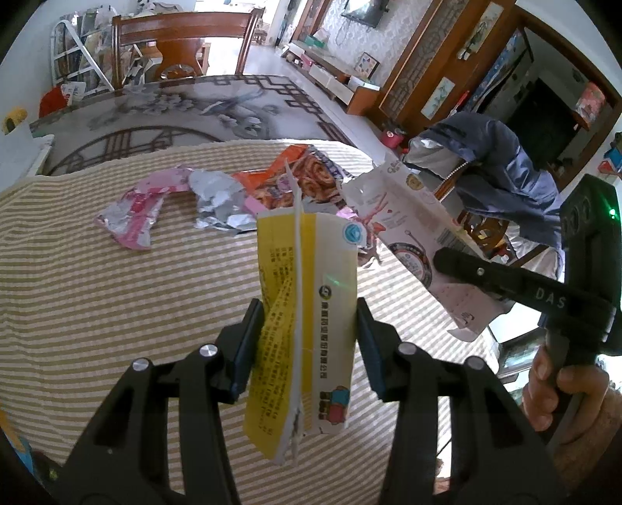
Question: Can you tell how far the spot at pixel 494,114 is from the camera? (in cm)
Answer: 209.6

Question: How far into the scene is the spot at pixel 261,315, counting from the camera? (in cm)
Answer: 10.9

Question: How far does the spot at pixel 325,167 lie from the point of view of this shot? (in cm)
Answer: 23.3

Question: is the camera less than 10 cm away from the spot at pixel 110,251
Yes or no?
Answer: no

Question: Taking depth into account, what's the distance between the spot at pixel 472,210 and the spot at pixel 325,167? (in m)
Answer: 0.634

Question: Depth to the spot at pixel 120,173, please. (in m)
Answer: 0.253

